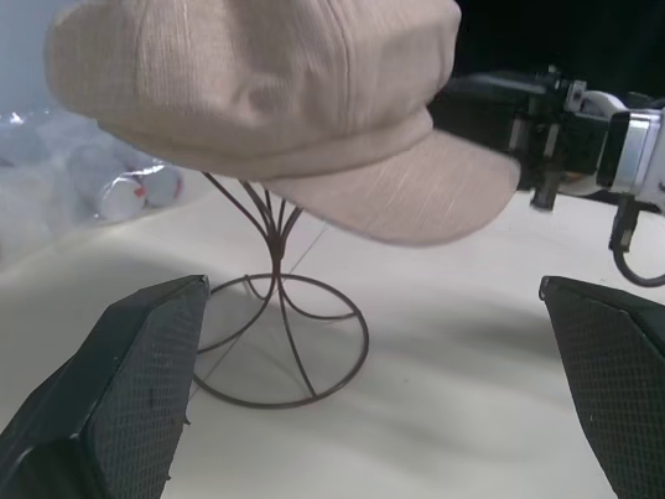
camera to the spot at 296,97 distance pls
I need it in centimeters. about 20.0 centimeters
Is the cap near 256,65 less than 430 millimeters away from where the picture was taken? yes
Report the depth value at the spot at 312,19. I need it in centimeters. about 18.8 centimeters
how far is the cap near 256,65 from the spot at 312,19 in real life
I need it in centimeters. about 2.9 centimeters
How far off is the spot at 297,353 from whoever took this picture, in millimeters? about 369 millimeters
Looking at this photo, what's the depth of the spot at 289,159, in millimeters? about 224 millimeters
